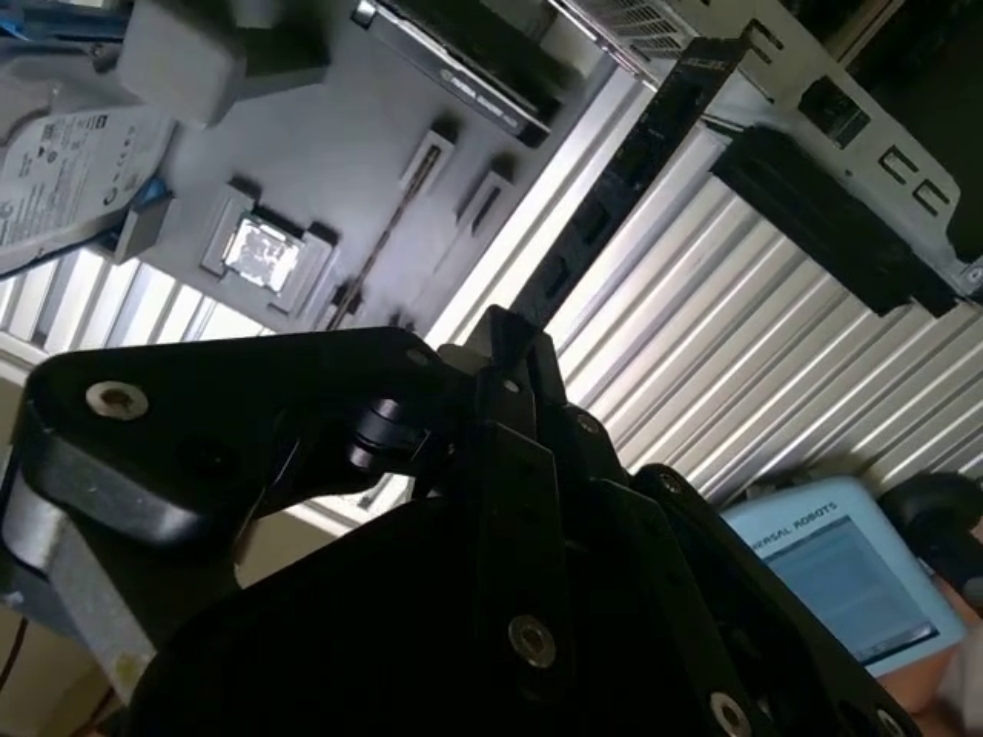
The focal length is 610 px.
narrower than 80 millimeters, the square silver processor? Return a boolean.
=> true
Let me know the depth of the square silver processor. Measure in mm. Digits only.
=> 331
